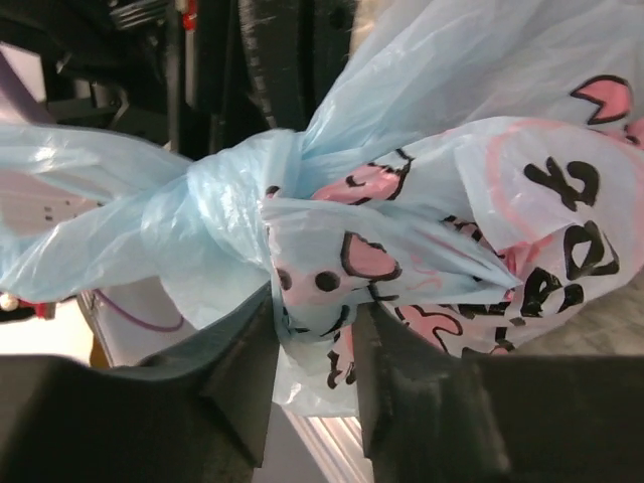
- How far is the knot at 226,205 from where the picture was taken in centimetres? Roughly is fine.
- Approximately 13 cm.
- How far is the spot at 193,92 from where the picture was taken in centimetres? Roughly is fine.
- Approximately 15 cm.
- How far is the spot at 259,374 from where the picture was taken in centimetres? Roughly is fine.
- Approximately 9 cm.
